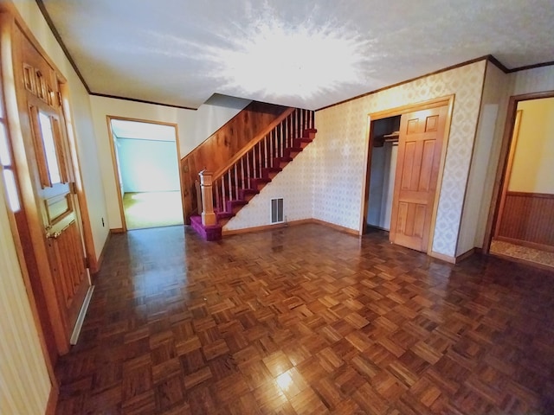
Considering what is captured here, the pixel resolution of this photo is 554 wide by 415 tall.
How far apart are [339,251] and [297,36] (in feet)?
8.75

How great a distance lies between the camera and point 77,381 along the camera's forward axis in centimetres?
131

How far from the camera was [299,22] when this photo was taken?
183 cm

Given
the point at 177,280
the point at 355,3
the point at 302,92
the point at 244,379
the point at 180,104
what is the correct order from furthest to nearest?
the point at 180,104
the point at 302,92
the point at 177,280
the point at 355,3
the point at 244,379

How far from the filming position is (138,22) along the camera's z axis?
1.84m

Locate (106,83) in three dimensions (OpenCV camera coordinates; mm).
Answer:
(-2447, -1787, 3205)

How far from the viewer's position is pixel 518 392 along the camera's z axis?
1.26 m

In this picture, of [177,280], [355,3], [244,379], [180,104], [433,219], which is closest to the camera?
[244,379]

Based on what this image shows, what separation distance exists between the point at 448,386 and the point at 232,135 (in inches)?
201

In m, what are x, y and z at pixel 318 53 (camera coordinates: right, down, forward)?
(0.44, -1.61, 2.33)

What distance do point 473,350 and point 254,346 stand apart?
152 centimetres

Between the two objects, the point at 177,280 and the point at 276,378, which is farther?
the point at 177,280

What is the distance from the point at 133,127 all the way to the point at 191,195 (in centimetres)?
367

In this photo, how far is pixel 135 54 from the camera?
2352mm

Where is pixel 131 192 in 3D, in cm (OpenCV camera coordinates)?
(-635, -66, 970)

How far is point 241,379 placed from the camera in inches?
52.5

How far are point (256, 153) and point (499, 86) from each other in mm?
3510

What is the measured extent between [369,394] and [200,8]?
9.18ft

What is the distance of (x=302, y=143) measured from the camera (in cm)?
465

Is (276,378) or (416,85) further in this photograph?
(416,85)

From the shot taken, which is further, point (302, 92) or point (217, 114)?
point (217, 114)

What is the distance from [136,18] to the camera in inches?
70.4

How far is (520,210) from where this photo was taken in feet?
11.5
